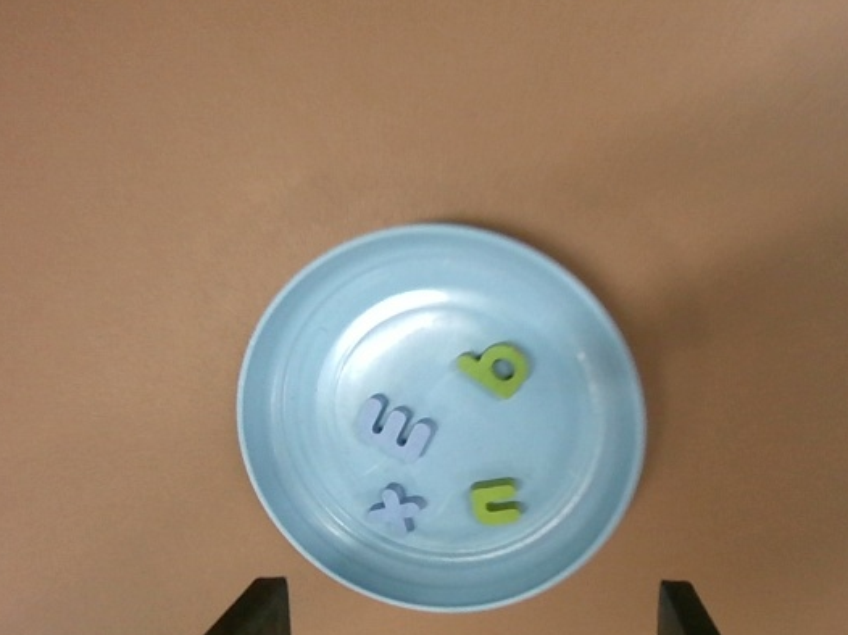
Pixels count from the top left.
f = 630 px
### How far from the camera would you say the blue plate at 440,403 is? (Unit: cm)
32.3 cm

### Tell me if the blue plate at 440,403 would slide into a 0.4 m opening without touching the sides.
Yes

